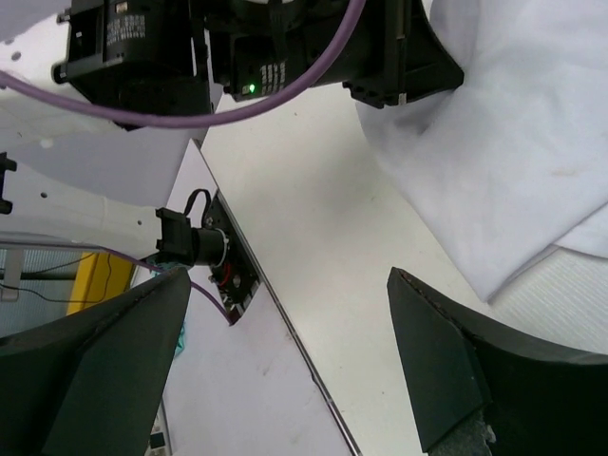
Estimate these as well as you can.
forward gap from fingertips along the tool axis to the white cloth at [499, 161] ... 158 mm
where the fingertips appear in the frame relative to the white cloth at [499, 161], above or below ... Below
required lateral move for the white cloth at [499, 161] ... Right
